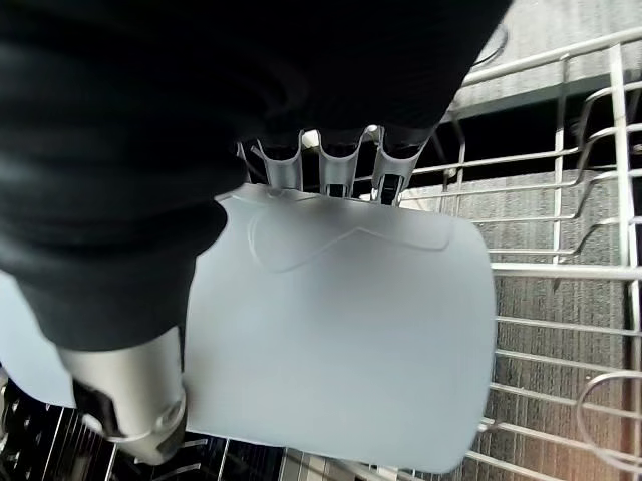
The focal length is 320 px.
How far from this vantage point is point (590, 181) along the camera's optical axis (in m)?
0.211

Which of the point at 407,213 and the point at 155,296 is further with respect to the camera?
the point at 407,213

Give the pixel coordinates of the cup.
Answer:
(340,332)

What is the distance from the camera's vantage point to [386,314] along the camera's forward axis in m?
0.100

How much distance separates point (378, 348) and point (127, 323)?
2.74 inches

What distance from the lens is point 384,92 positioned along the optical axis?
6.4cm

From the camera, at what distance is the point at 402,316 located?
0.327ft

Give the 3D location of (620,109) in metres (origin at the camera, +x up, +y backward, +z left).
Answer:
(0.072, -0.153, -0.154)

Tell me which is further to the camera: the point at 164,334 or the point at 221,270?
the point at 221,270

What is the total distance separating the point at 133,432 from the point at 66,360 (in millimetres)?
27

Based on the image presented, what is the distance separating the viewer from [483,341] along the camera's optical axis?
0.097 meters

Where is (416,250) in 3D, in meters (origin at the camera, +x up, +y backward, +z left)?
(0.002, -0.105, -0.037)

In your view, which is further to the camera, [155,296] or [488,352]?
[488,352]

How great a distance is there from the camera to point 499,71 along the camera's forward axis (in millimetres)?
196

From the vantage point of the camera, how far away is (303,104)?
0.216ft

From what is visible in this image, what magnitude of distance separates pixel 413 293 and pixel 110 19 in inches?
3.73

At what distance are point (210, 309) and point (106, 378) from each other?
3.5 centimetres

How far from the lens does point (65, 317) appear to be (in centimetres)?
6.2
